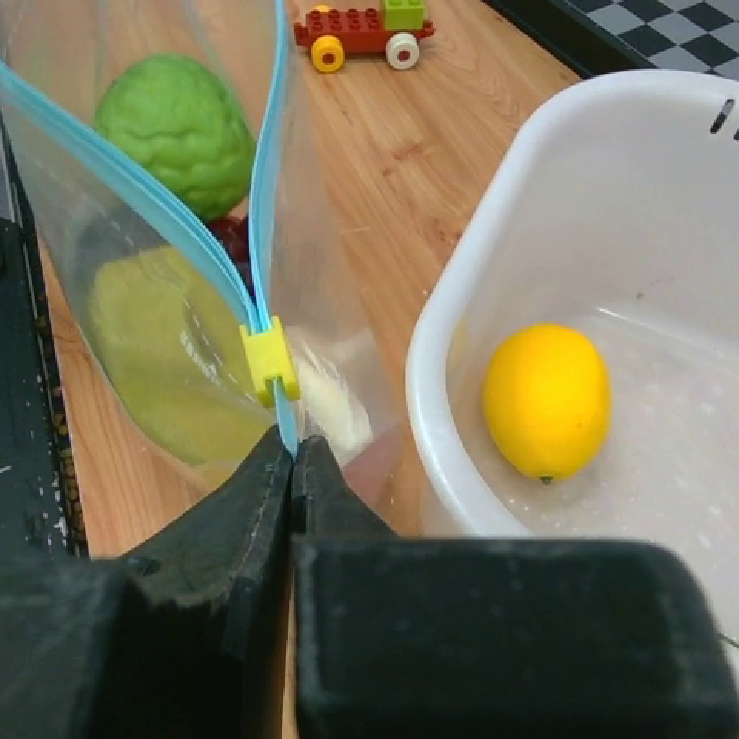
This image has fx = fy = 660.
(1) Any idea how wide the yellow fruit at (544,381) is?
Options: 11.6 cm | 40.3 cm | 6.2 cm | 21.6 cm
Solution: 6.2 cm
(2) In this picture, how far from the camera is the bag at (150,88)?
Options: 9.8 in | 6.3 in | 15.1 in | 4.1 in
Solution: 9.8 in
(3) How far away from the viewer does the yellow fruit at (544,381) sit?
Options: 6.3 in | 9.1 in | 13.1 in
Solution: 13.1 in
